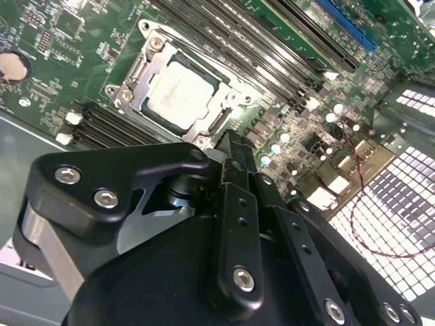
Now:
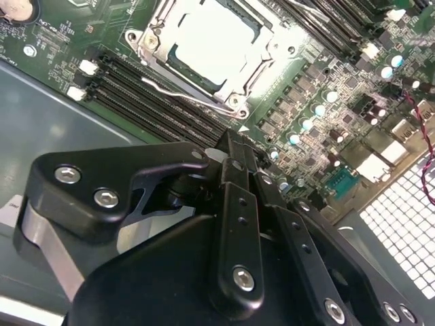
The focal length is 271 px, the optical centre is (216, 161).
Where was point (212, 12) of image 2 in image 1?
[177, 72]
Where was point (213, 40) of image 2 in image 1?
[178, 94]
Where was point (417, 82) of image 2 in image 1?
[357, 126]
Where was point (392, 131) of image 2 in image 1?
[338, 166]
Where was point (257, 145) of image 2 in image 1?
hidden
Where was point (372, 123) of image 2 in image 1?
[322, 159]
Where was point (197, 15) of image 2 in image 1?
[164, 74]
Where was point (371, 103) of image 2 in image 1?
[319, 143]
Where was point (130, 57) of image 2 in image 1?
[109, 106]
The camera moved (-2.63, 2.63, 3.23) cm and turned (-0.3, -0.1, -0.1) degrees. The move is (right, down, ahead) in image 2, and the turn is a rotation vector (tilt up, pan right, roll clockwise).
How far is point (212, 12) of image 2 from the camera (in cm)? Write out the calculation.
Same point in image 1: (177, 72)
Lens distortion: small
Corrected for the turn = (177, 72) rotated by (0.3, 0.1, 0.1) degrees = (178, 70)
Parallax in y = 70 - 12 = 58 px
Pixels from centre = 70 - 161 = -91 px
Depth = (focal length × move down - pixels from centre × move ahead) / parallax = (271 × 2.63 - (-91) × 3.23) / 58 = (712.73 - (-293.93)) / 58 = 1006.66 / 58 = 17.4 cm
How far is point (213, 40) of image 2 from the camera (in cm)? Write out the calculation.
Same point in image 1: (178, 94)
Lens distortion: small
Corrected for the turn = (178, 94) rotated by (0.3, 0.1, 0.1) degrees = (179, 92)
Parallax in y = 92 - 40 = 52 px
Pixels from centre = 92 - 161 = -69 px
Depth = (focal length × move down - pixels from centre × move ahead) / parallax = (271 × 2.63 - (-69) × 3.23) / 52 = (712.73 - (-222.87)) / 52 = 935.6 / 52 = 18.0 cm
